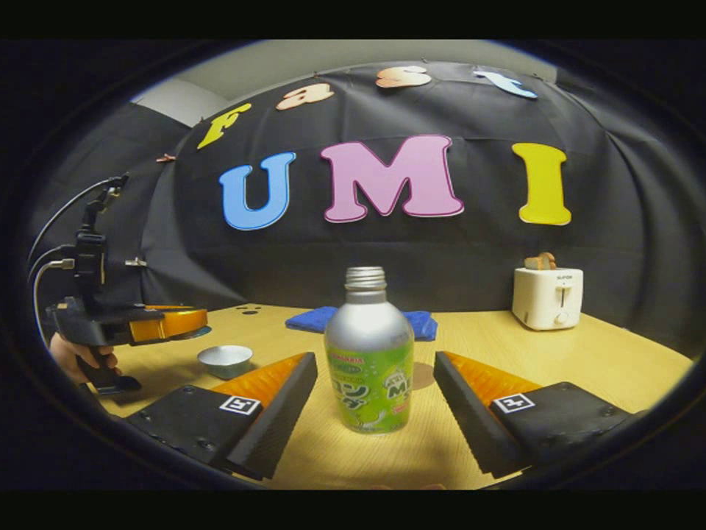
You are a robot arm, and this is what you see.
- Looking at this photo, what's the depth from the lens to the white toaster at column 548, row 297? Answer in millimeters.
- 342 mm
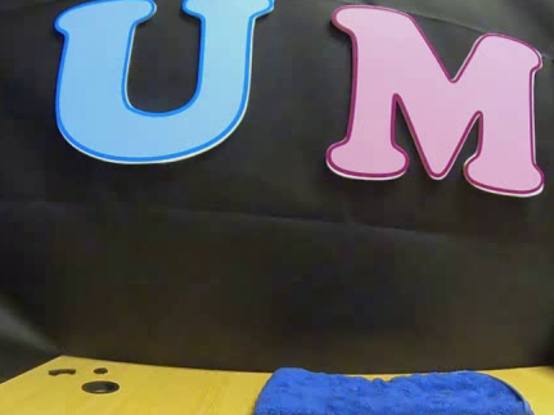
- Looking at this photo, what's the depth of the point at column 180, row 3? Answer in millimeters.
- 578 mm
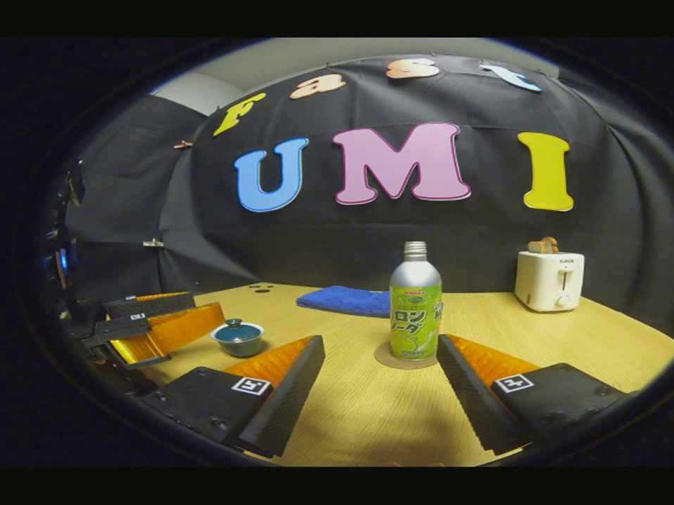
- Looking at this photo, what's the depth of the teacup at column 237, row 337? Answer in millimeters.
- 283 mm
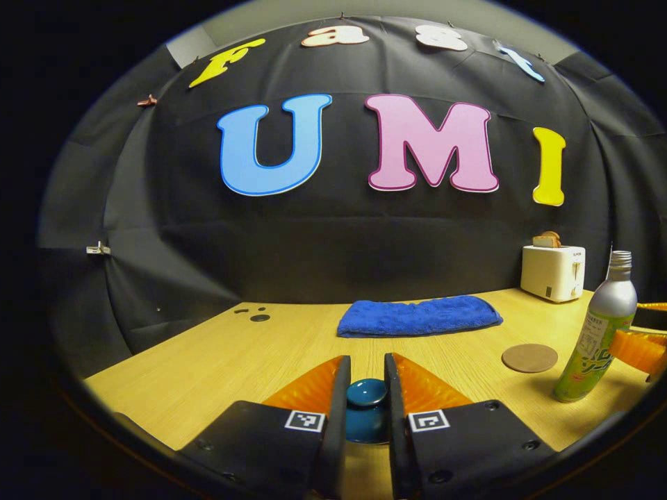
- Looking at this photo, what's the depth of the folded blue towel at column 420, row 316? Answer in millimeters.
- 435 mm
